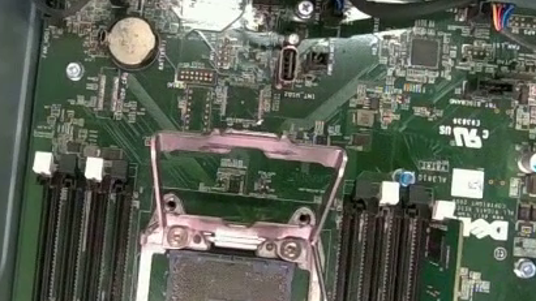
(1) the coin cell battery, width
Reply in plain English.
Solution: The width across the coin cell battery works out to 0.020 m.
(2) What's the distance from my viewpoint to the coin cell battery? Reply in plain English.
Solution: The range from the camera to the coin cell battery is 0.217 m.
